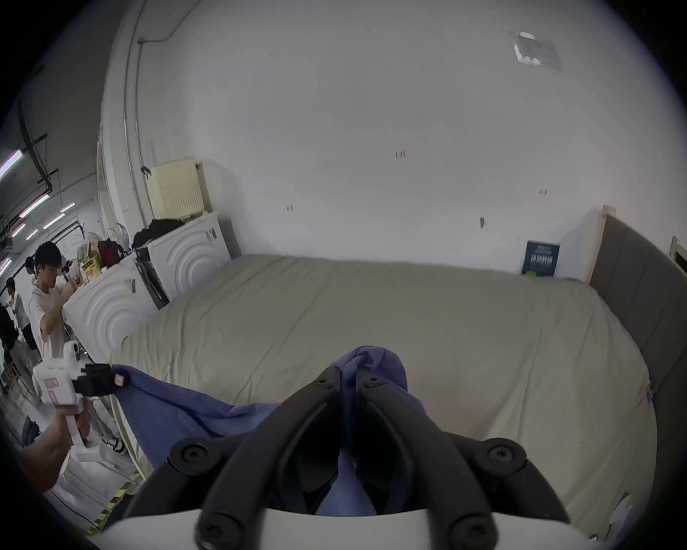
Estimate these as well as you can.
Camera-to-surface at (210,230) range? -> 1.266 meters.
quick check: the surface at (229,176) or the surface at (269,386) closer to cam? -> The surface at (269,386).
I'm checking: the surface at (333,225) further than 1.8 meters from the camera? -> No.
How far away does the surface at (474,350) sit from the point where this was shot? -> 0.439 meters.
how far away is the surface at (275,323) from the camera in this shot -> 0.670 meters.
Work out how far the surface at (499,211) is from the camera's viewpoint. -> 0.690 meters.
